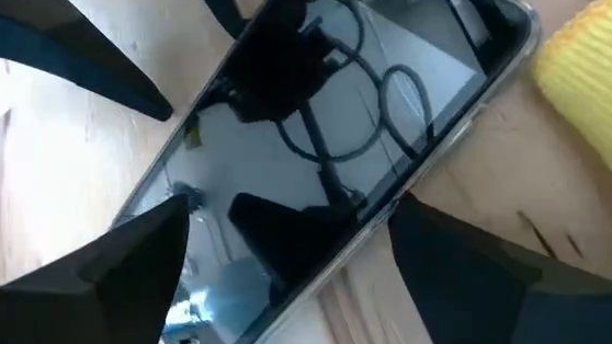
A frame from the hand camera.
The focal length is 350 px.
### to get to the yellow cloth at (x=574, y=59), which way does the gripper go and how far on each axis
Measure in centimeters. Just the number. Count right and down and forward as positive.
(5.8, -4.7, -1.7)

### What direction, left or right, puts the gripper in line with the phone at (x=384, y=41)?
right

### How far past the fingertips, in the pointing direction, is the phone in centimeters? Just the number.
1.2

